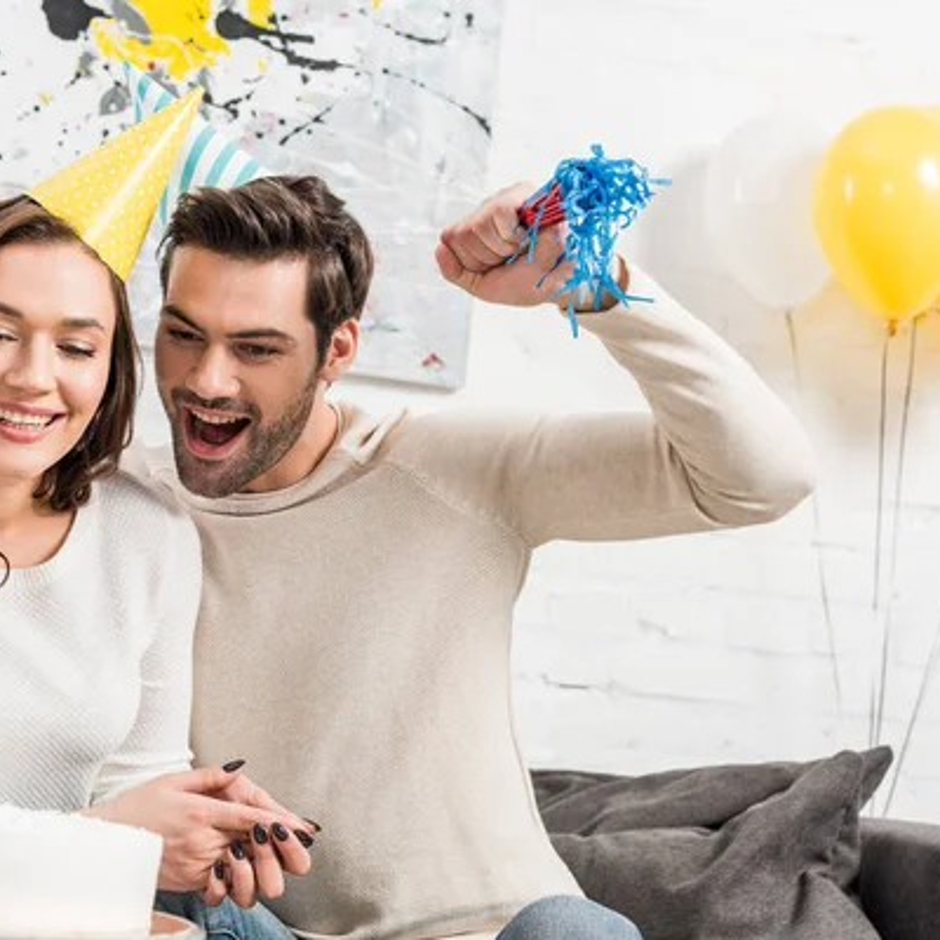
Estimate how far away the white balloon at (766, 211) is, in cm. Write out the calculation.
Edge pixels: (771, 112), (774, 309)
Actual size ≈ 32.8 cm
Size in the image = √((774 − 771)² + (309 − 112)²) = 197 px
Focal length ≈ 1910 px
Distance = focal length × actual size / size in the image = 1910 × 32.8 / 197 = 318.0 cm
